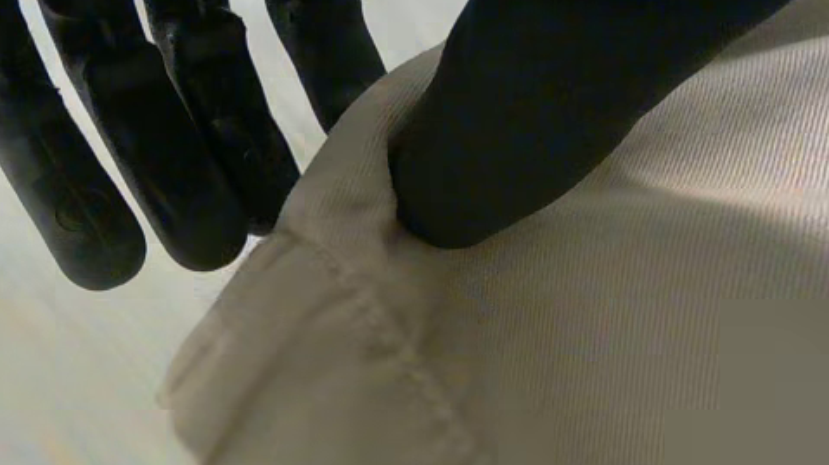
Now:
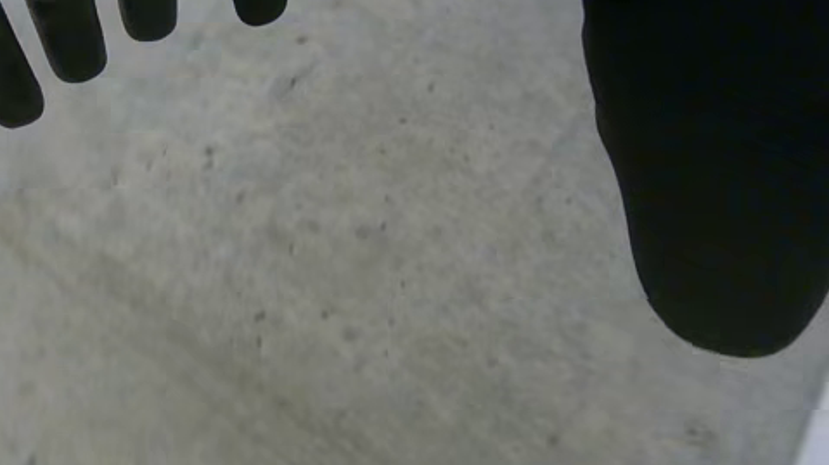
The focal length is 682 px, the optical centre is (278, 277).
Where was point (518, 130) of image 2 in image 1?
out of view
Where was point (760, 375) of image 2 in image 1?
out of view
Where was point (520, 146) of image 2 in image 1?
out of view
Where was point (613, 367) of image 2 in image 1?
out of view
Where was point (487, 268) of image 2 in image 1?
out of view
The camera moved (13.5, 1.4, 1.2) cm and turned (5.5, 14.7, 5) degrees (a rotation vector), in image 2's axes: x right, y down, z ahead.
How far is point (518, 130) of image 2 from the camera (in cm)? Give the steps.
In image 1: out of view, so can't triangulate
Depth by eye: about 70.0 cm
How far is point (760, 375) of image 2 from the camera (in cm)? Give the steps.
In image 1: out of view, so can't triangulate
Depth by eye: about 58.4 cm
